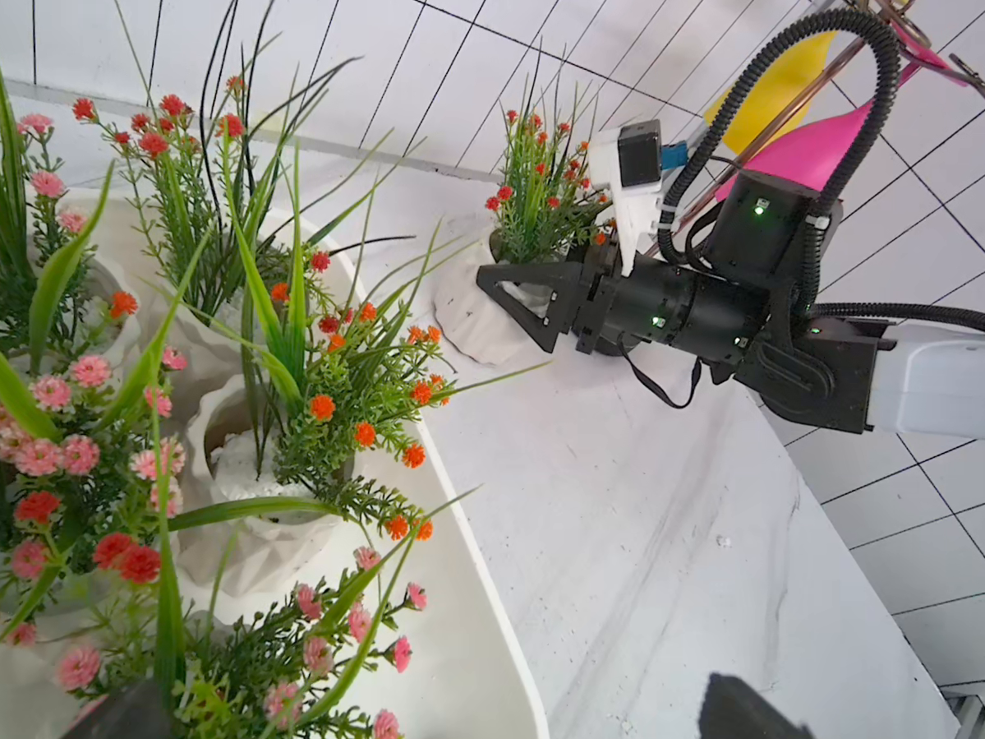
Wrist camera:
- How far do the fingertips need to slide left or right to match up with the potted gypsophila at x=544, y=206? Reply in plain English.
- To line the gripper up with the potted gypsophila at x=544, y=206, it needs to move 9.4cm to the right.
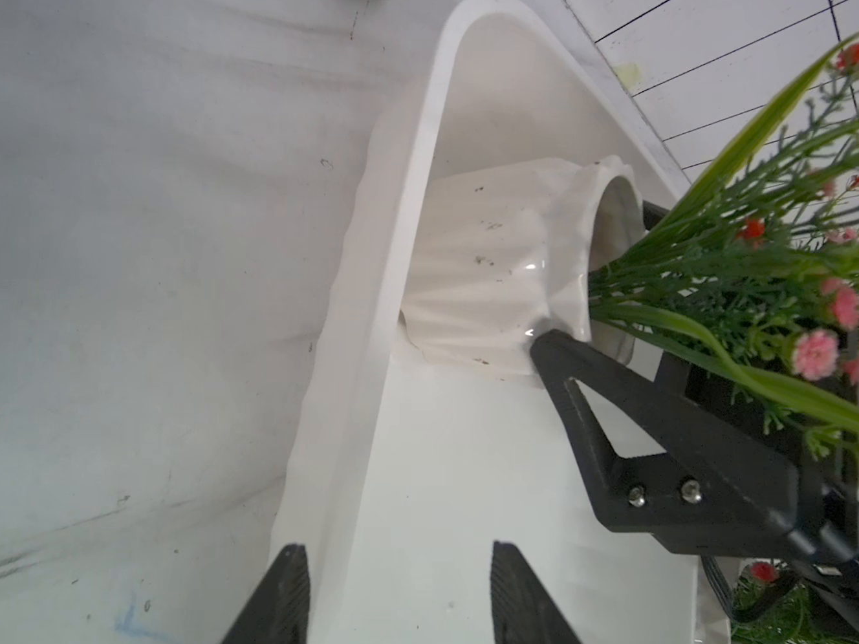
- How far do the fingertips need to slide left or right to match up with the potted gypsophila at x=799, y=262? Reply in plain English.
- To line the gripper up with the potted gypsophila at x=799, y=262, it needs to move 10.7cm to the right.
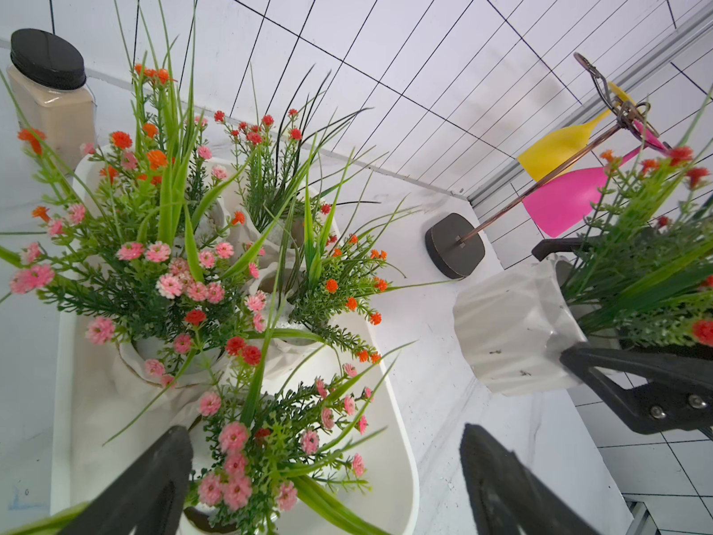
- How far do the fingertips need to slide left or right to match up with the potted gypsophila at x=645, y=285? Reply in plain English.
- To line the gripper up with the potted gypsophila at x=645, y=285, it needs to move 18.3cm to the right.
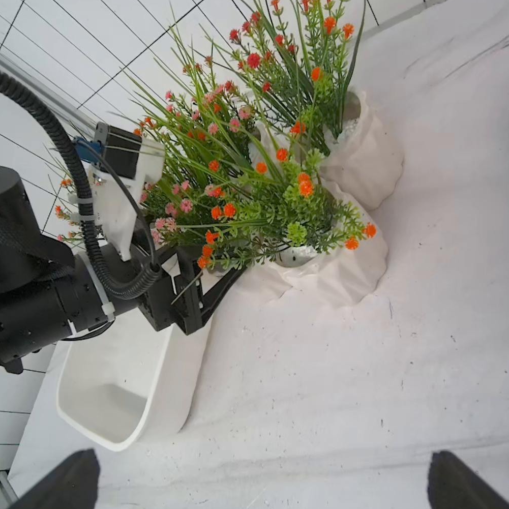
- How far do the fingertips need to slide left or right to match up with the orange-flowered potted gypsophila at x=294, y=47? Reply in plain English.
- To line the gripper up with the orange-flowered potted gypsophila at x=294, y=47, it needs to move 2.3cm to the right.
